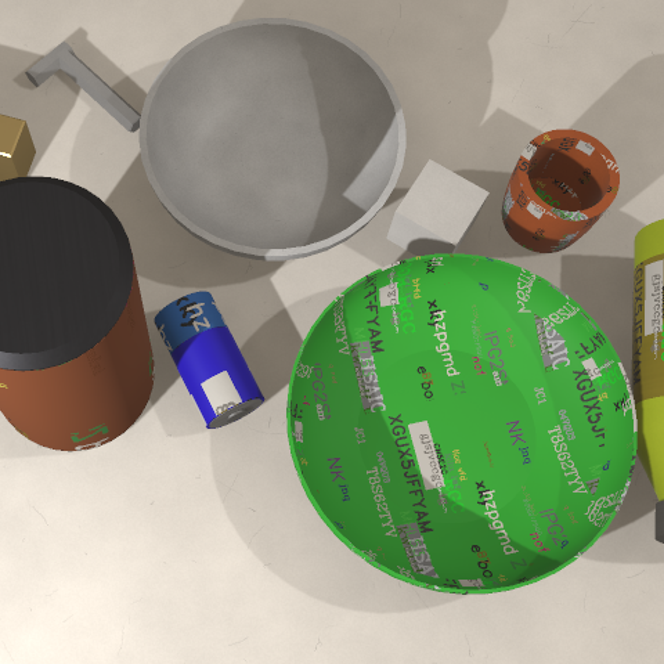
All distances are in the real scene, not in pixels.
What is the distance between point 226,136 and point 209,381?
120 mm
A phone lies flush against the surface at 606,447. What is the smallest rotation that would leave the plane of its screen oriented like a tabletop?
50 degrees
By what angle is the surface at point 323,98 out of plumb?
49 degrees
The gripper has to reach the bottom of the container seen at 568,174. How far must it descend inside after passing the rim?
33 mm
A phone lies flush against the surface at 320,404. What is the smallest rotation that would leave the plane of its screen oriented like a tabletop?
32 degrees
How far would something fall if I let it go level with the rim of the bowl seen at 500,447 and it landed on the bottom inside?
31 mm
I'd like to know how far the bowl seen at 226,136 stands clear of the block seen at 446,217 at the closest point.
6 mm
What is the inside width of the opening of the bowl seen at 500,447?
130 mm
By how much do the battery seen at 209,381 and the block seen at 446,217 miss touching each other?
81 mm
